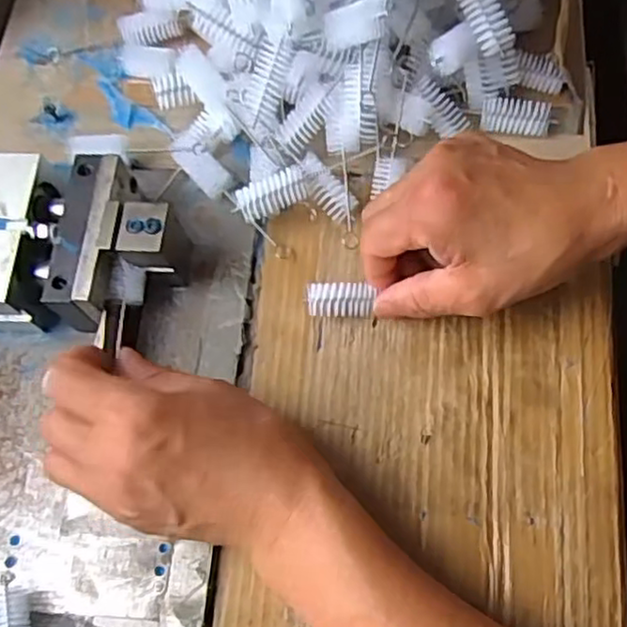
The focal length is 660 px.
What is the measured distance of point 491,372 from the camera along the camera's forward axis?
0.36 m

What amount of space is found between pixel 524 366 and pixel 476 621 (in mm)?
152

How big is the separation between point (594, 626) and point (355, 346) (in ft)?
0.65

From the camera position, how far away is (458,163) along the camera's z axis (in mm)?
324

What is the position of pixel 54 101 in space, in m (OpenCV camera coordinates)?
(-0.171, -0.137, 0.506)

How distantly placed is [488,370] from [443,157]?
118mm

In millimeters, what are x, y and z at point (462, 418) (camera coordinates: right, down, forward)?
(83, 58, 355)

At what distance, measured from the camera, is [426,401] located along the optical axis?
1.198ft

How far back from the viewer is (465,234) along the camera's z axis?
1.040ft

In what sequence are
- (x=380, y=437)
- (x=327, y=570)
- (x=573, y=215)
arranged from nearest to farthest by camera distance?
(x=327, y=570)
(x=573, y=215)
(x=380, y=437)

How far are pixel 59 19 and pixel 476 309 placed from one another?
1.283ft

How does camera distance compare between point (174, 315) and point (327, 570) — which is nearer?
point (327, 570)

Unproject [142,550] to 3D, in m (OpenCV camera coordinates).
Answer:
(-0.090, 0.127, 0.347)

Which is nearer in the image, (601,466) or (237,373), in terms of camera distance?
(601,466)

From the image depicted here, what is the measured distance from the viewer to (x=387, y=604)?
0.27 m

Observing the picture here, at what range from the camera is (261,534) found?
0.30m

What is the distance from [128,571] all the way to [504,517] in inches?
7.92

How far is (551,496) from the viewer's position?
1.076 ft

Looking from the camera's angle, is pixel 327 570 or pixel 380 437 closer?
pixel 327 570

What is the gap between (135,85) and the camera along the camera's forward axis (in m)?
0.50

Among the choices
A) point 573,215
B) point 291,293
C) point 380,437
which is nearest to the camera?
point 573,215

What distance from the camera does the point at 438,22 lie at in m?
0.44

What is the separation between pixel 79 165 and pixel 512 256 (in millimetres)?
253
